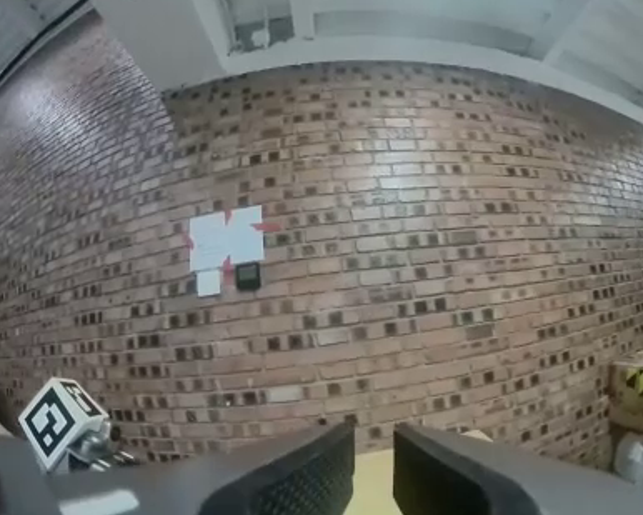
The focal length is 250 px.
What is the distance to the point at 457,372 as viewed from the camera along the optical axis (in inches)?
29.33

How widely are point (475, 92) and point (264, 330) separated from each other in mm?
1485

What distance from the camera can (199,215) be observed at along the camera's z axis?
3.328 feet

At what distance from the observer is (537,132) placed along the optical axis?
971 mm

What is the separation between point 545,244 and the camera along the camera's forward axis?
82.3cm

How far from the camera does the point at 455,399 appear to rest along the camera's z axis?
2.361 ft

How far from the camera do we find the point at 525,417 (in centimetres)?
65.2

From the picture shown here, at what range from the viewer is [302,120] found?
3.538 ft

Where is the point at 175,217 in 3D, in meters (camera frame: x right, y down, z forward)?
(-0.606, -0.177, 1.029)

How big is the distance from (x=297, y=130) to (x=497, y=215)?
903 mm

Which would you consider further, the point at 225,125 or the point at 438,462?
the point at 225,125

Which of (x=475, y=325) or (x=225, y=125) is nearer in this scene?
(x=475, y=325)

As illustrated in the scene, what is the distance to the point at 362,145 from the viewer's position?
1.014 meters

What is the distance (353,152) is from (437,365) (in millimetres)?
885

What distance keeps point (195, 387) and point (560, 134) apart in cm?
210.8

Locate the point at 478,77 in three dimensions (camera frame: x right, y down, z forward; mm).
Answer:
(783, -1021, 1088)

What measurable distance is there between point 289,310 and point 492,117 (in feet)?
4.224

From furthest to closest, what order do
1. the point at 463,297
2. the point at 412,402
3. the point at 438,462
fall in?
1. the point at 463,297
2. the point at 412,402
3. the point at 438,462

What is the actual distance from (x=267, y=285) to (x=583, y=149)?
1783mm

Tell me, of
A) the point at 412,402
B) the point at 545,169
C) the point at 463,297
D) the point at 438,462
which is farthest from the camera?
the point at 545,169

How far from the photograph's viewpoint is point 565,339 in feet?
2.319

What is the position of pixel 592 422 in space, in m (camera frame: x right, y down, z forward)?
(1.205, 0.710, 0.572)

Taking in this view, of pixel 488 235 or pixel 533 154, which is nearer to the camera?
pixel 488 235
